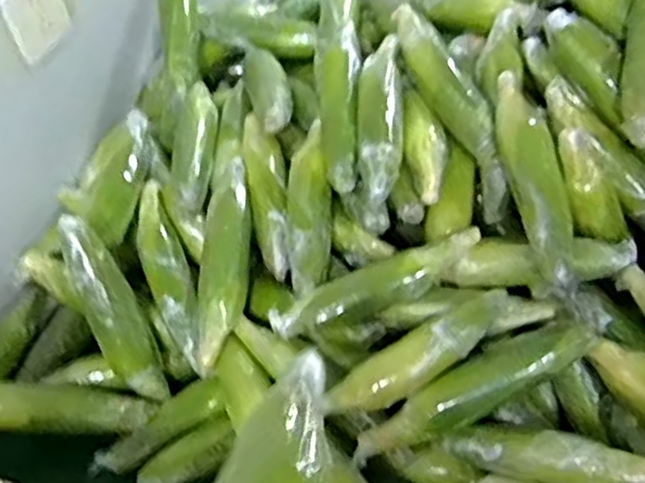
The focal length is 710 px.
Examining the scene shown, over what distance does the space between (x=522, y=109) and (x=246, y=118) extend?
14.15 inches

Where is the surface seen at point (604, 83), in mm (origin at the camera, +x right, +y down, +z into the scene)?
(314, -176, 793)

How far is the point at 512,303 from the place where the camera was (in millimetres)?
788

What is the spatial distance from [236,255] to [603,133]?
1.463ft

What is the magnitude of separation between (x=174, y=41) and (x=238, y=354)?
1.598 ft

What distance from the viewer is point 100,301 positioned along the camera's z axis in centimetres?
81.1

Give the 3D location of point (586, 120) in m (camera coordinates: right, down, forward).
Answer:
(0.299, -0.137, 0.807)

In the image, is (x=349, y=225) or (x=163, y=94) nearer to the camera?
(x=349, y=225)

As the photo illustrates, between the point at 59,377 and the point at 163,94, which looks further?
the point at 163,94

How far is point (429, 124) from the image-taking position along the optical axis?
2.776 ft

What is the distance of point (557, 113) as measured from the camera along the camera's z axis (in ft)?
2.71

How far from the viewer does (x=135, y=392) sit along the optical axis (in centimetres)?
85.8

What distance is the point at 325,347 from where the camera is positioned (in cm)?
83.3

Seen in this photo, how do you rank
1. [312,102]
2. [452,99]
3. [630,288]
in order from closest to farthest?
[630,288] < [452,99] < [312,102]

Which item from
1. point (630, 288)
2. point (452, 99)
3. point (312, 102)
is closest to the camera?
point (630, 288)

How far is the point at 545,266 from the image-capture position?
0.75 meters

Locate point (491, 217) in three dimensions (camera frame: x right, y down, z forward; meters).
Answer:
(0.209, -0.029, 0.875)

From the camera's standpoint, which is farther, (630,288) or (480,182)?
(480,182)

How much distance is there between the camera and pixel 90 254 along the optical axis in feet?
2.65

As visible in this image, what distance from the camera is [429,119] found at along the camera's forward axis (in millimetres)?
858

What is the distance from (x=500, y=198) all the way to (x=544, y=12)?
0.763 ft

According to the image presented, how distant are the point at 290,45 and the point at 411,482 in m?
0.64

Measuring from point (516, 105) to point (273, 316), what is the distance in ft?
1.18
